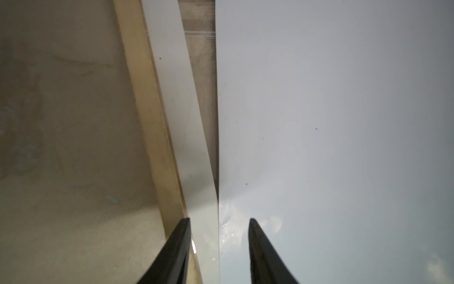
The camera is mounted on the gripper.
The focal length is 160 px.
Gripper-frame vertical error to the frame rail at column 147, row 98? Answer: 6.0 cm up
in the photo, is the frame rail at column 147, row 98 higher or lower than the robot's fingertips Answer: Higher
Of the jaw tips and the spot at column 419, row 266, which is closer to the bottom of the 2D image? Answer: The spot at column 419, row 266
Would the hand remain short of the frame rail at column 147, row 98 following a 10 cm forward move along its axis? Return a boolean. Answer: False
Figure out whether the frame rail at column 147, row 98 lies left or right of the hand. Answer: Left
